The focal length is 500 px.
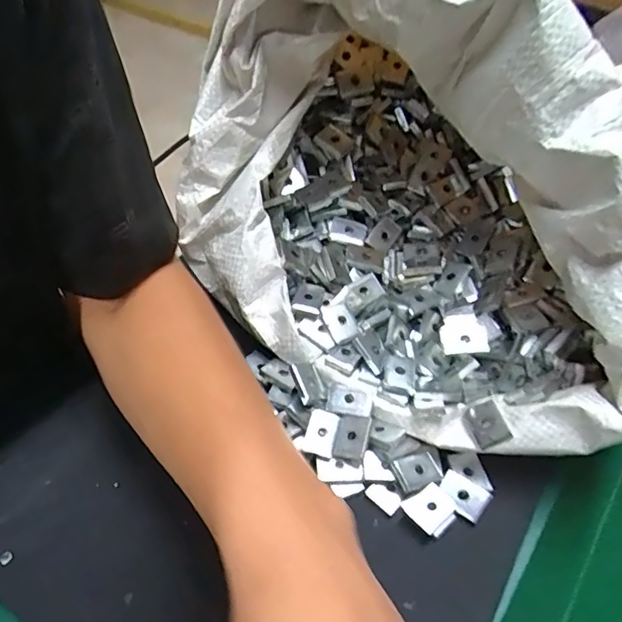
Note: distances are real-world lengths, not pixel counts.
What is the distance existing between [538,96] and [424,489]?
0.22 m

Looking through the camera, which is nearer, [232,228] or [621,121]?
[621,121]

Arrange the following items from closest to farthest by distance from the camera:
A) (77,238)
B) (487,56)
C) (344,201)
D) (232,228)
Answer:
(77,238), (487,56), (232,228), (344,201)

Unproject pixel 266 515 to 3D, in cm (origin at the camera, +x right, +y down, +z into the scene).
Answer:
(-1.7, 7.6, 17.7)

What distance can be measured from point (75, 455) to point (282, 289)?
6.99 inches

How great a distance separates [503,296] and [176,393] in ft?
0.79

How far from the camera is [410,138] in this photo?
0.45m

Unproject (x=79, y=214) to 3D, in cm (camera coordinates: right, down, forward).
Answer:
(-11.5, -4.6, 24.9)

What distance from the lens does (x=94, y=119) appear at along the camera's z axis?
0.24 metres

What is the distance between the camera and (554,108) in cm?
29.3

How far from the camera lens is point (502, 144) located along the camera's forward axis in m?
0.32

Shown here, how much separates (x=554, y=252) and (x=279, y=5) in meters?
0.25

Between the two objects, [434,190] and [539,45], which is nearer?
[539,45]

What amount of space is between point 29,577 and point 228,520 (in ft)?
0.51

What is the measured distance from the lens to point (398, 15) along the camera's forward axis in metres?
0.30

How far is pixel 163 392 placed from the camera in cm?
24.3

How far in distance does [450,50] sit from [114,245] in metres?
0.22

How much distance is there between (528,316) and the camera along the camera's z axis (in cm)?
34.6

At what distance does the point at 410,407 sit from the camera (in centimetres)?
32.2

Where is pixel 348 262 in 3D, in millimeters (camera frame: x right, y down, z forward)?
(26, -33, 387)

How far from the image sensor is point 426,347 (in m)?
0.35

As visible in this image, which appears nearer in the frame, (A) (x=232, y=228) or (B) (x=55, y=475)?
(B) (x=55, y=475)

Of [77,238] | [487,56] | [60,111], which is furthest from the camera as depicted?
[487,56]
